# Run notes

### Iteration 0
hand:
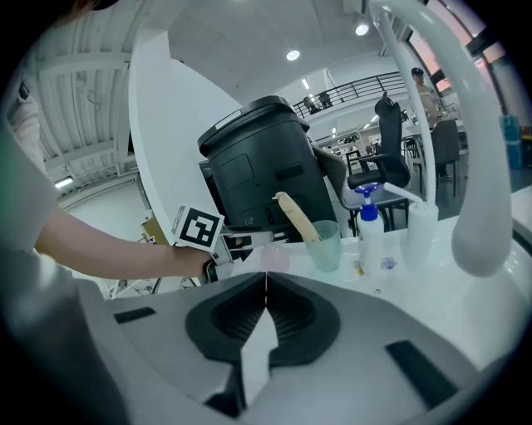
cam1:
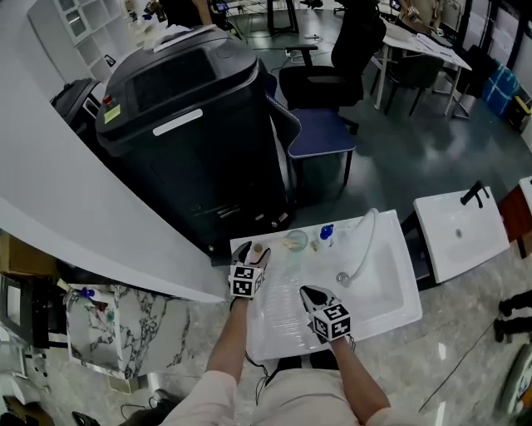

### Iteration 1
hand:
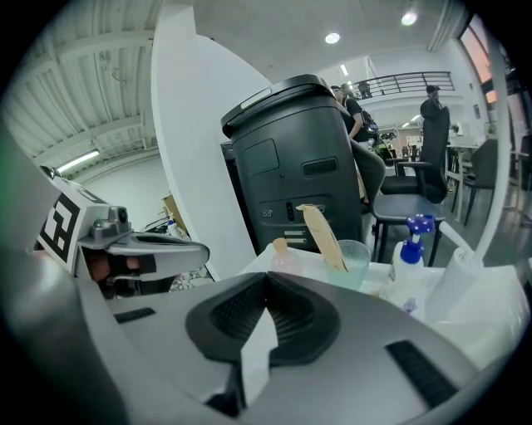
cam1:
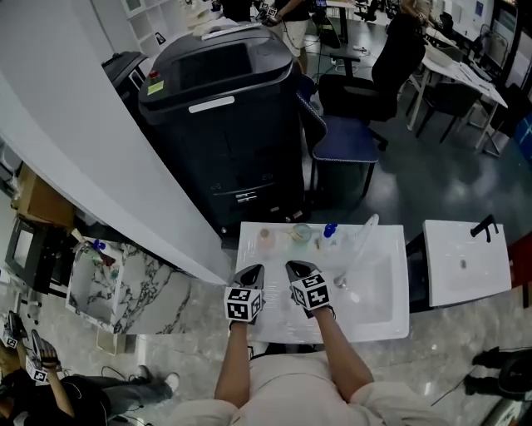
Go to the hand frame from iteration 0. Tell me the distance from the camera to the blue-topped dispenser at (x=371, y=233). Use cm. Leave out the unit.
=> 16.8
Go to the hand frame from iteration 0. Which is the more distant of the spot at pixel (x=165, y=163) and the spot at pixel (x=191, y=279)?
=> spot at pixel (x=191, y=279)
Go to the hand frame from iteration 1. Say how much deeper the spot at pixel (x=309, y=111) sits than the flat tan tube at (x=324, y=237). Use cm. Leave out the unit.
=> 20.9
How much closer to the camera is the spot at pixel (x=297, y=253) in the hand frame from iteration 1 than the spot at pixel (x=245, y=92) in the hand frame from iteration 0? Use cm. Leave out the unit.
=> 310.5
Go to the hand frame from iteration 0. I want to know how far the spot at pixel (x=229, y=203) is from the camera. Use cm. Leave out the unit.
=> 63.7
